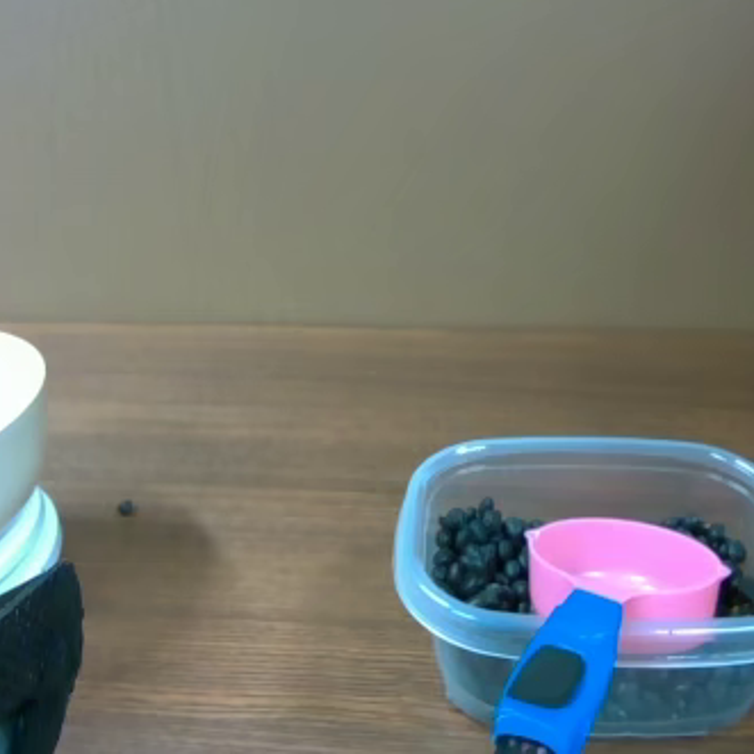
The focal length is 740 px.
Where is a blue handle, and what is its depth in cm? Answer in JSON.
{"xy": [556, 686], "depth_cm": 19.4}
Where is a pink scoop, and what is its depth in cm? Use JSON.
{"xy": [634, 561], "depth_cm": 31.0}
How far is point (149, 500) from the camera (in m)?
0.42
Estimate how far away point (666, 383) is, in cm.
54.8
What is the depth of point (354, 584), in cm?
36.0
